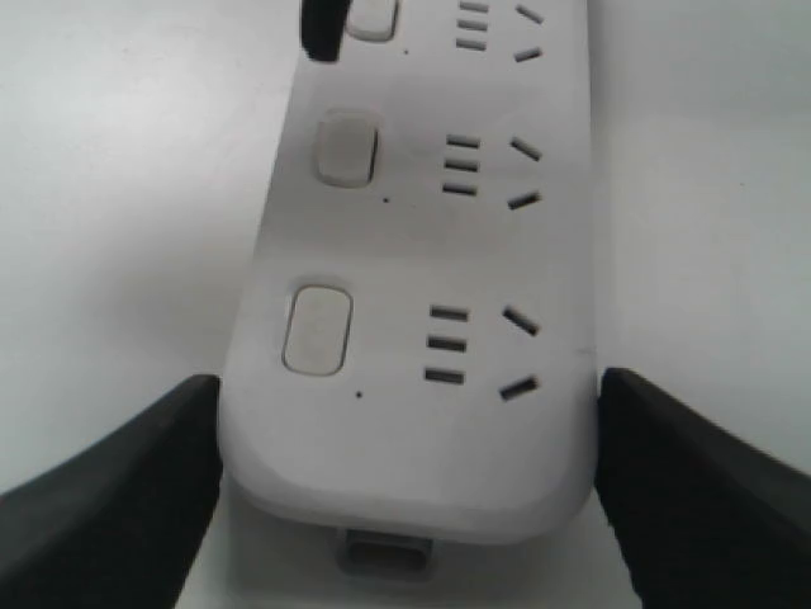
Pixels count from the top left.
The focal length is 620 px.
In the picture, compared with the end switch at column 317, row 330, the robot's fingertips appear lower.
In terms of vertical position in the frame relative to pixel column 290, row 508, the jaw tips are further up.
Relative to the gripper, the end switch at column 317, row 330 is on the left.
